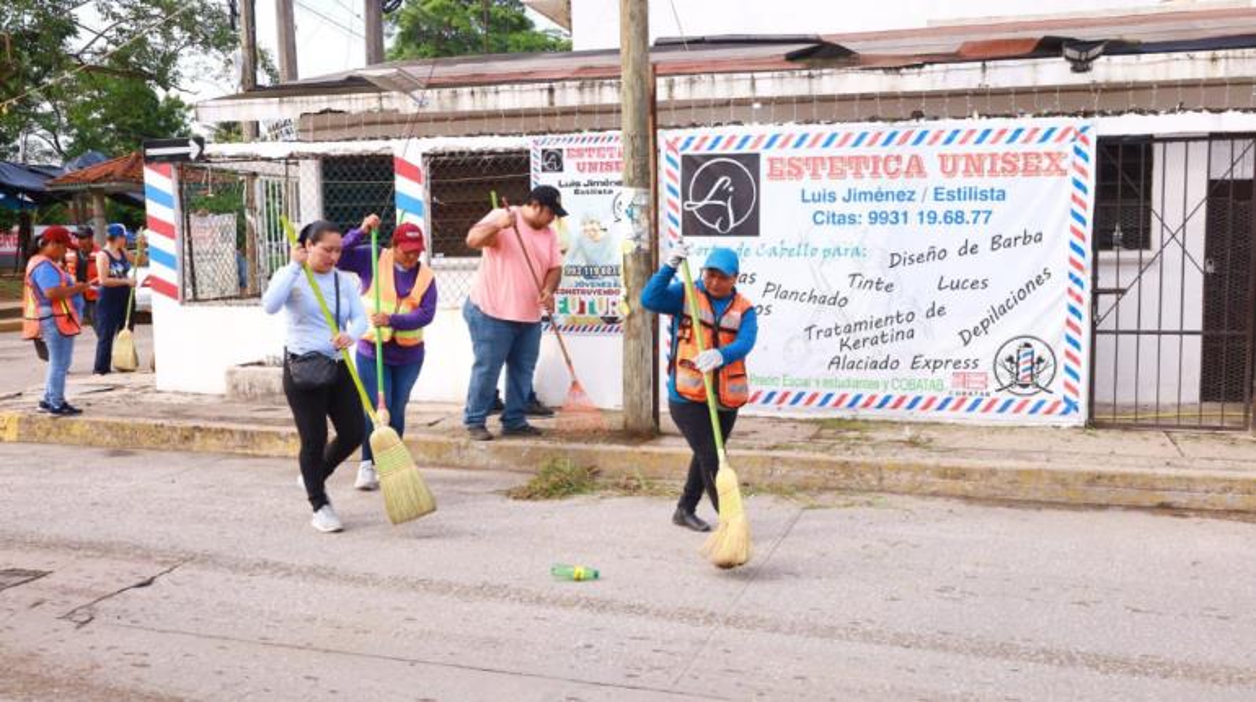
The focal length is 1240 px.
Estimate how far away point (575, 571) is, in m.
6.029
